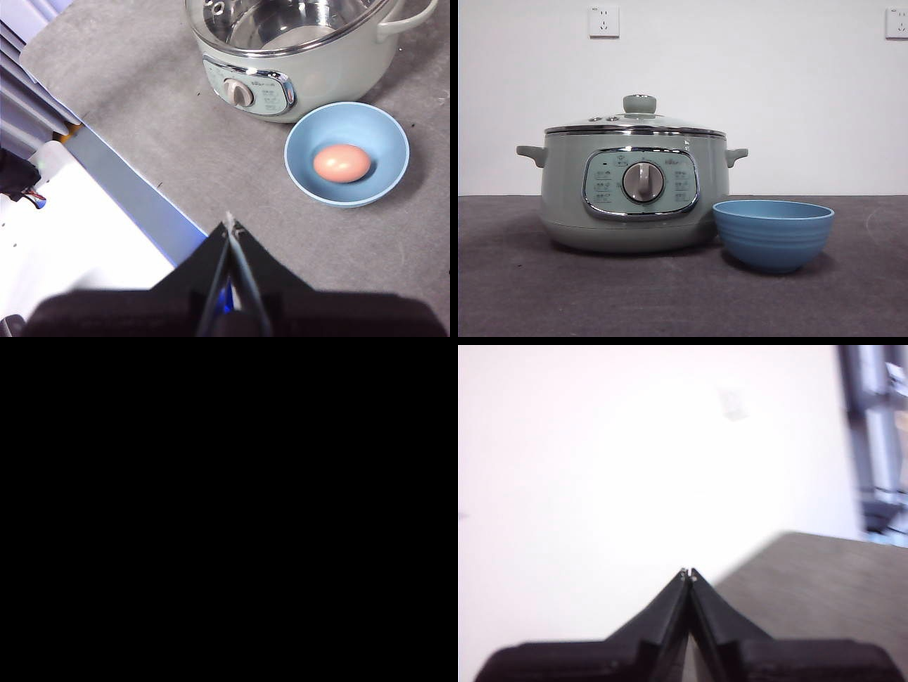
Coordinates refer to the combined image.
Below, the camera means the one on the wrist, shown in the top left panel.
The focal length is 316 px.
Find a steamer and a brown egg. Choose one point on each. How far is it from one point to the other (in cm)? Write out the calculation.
Steamer: at (295, 74), depth ≈ 32.2 cm
Brown egg: at (342, 163), depth ≈ 34.1 cm
Difference in the image plane ≈ 10.6 cm
Depth difference = 34.1 − 32.2 = 1.9 cm
Distance = √(difference in the image plane² + depth difference²) = √(10.6² + 1.9²) = 10.8 cm
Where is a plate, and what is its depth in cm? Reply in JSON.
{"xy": [309, 137], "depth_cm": 37.5}
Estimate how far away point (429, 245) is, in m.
0.32
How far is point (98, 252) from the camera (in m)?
0.43
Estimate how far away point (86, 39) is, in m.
0.65
